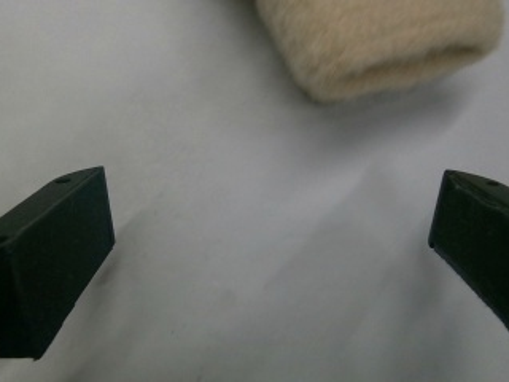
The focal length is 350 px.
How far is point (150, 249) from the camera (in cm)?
10.5
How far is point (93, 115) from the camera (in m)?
0.123
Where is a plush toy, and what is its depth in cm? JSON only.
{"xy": [360, 46], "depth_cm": 10.1}
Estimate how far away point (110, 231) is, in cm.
8.7
